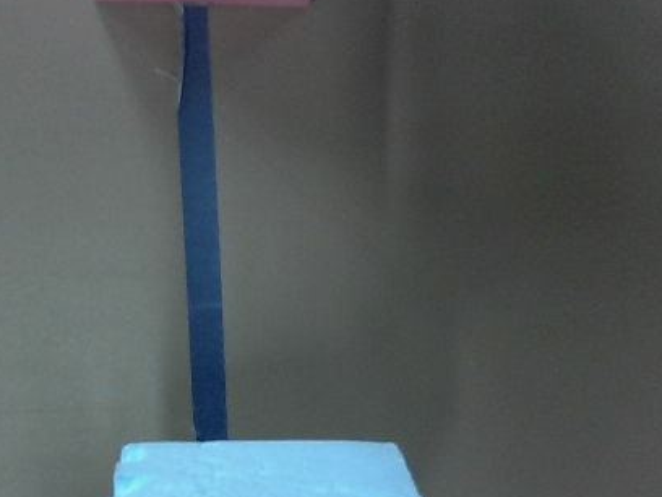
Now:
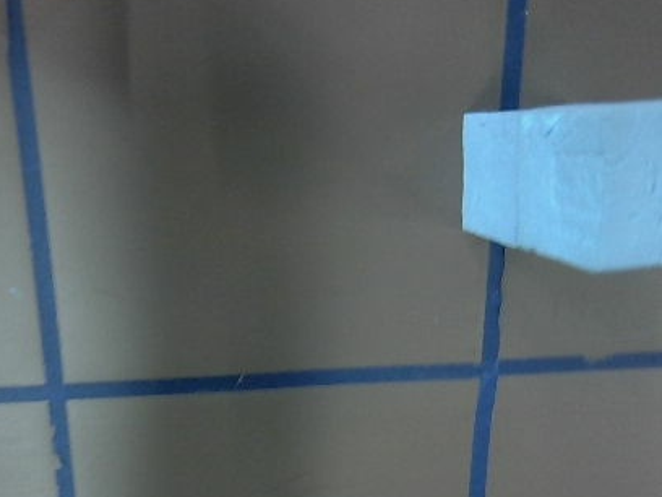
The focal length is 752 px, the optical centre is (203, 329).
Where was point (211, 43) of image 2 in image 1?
[540, 82]
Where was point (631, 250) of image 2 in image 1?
out of view
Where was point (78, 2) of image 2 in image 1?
[308, 15]
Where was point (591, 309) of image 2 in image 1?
out of view
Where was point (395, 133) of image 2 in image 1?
out of view
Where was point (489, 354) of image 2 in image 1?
out of view
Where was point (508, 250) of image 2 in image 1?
out of view
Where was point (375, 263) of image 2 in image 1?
out of view
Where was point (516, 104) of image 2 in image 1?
out of view
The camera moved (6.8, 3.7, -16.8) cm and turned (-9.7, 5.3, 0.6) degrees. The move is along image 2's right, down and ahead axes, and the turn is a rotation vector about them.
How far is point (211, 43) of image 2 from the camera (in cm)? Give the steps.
Match in image 1: (540, 82)
Lens distortion: small
With the camera's turn undone = (540, 82) rotated by (9.7, -5.3, -0.6) degrees = (477, -60)
Shift in x = 477 - 211 = 266 px
Pixels from centre = 477 - 203 = 274 px
Depth = (focal length * move right - pixels from centre * move ahead) / shift = (752 * 6.8 - 274 * (-16.8)) / 266 = (5113.6 - (-4603.2)) / 266 = 9716.8 / 266 = 36.5 cm
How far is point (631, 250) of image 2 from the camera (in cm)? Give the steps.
Match in image 1: out of view, so can't triangulate
Depth: about 28.7 cm
